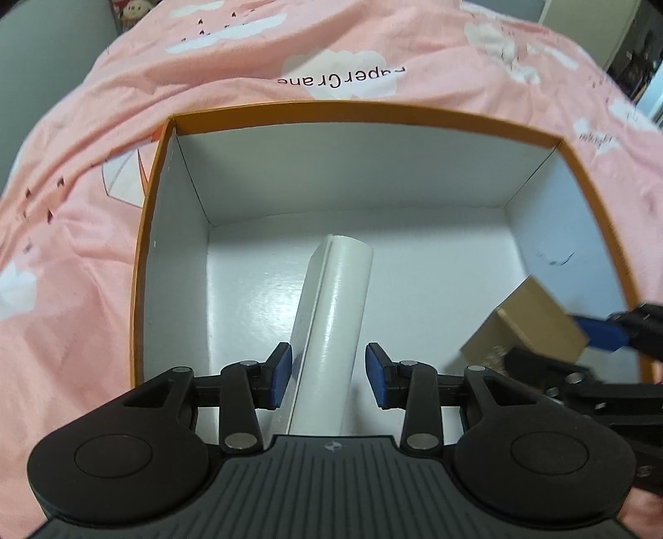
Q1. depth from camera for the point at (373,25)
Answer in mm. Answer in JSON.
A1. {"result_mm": 339}

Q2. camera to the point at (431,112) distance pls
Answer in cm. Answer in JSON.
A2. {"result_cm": 17.0}

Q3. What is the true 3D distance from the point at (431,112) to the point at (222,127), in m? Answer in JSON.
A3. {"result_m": 0.128}

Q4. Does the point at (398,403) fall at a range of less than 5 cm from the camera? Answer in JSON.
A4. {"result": false}

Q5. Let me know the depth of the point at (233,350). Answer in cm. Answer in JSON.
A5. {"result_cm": 20.8}

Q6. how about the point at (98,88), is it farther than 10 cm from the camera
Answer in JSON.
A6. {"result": true}

